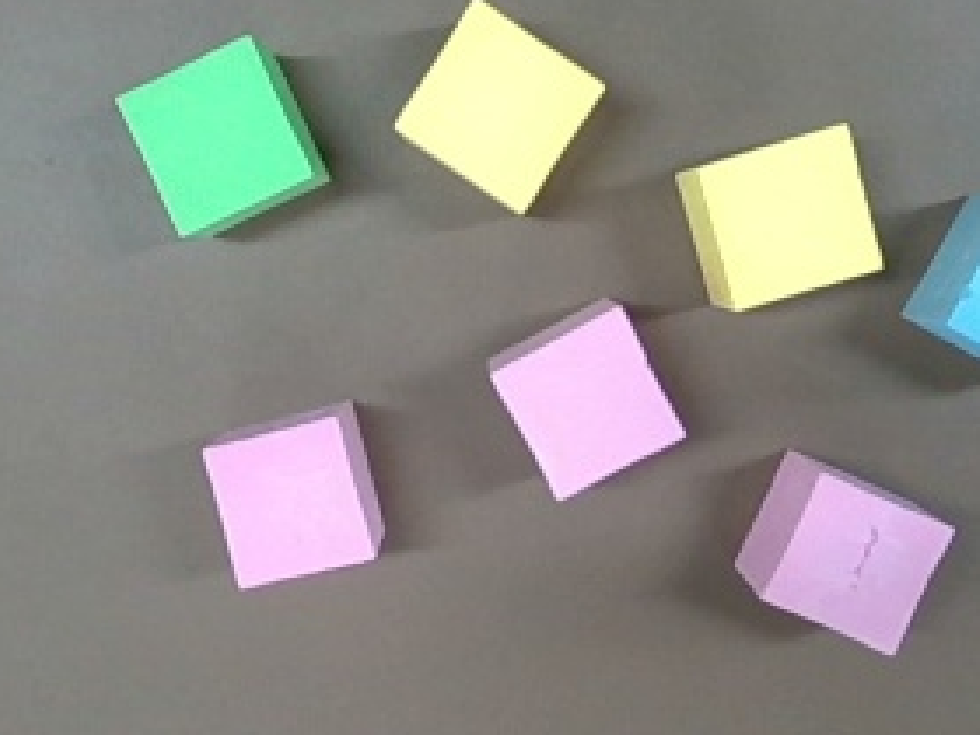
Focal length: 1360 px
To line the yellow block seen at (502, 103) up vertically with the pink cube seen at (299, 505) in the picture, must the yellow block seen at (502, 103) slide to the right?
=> no
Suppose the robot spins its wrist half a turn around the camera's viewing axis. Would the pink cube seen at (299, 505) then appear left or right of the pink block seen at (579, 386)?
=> right
